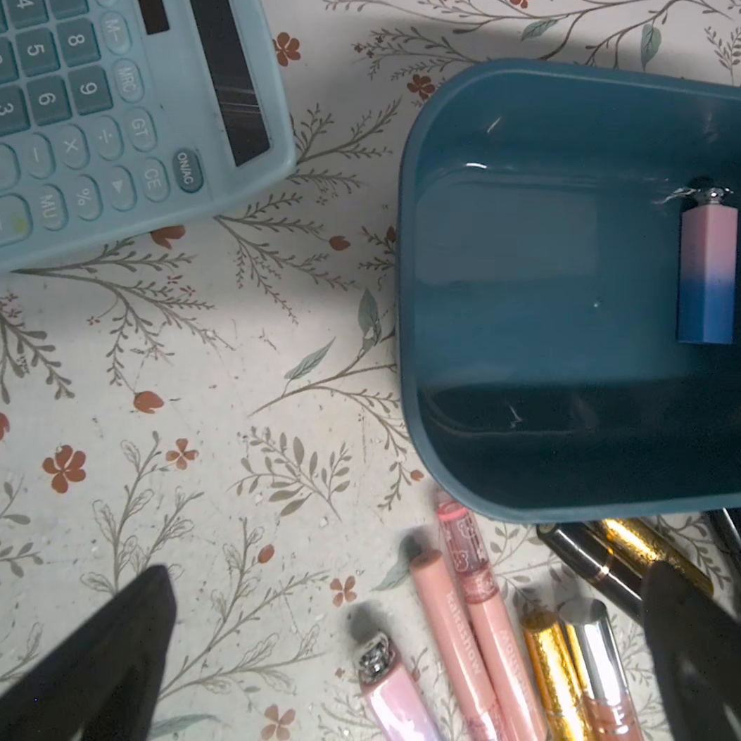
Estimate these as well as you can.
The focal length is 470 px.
Q: In a mirror-image copy of this picture, where would the pink-to-blue lipstick seen at (707,285) be relative to the calculator seen at (97,70): left or right?
[A] right
[B] left
A: B
Q: Which direction, left or right as seen in the image, should the calculator seen at (97,70) be nudged to get it closer to the pink-to-blue lipstick seen at (707,285)?
[A] right
[B] left
A: A
